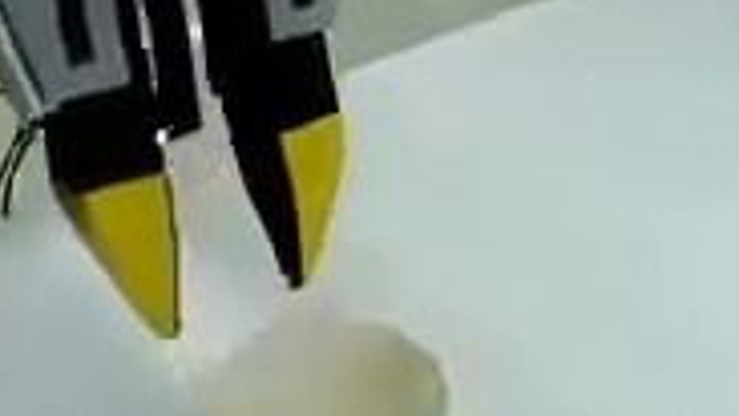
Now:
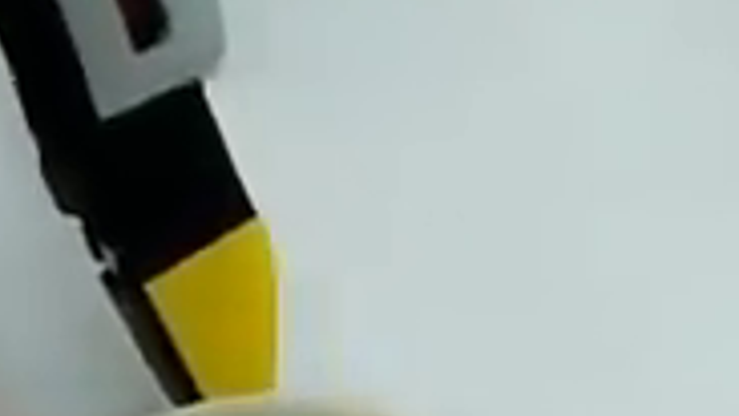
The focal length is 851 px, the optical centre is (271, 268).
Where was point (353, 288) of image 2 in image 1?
[502, 304]
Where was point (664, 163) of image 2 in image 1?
[627, 181]
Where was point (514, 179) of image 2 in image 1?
[549, 217]
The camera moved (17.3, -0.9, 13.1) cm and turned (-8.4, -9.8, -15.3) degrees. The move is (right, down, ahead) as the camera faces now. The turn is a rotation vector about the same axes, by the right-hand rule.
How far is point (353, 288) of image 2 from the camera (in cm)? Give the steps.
Match in image 1: (502, 304)
Lens distortion: small
Corrected for the turn = (502, 304) rotated by (8.4, 9.8, 15.3) degrees = (664, 262)
Parallax in x = 664 - 353 = 311 px
Pixels from centre = 664 - 271 = 393 px
Depth = (focal length × move right - pixels from centre × move ahead) / parallax = (851 × 17.3 - 393 × 13.1) / 311 = (14722.3 - 5148.3) / 311 = 9574 / 311 = 30.8 cm
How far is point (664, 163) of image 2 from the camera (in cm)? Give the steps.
Match in image 1: (627, 181)
Lens distortion: too large to triangulate
Depth by eye ≈ 36.1 cm
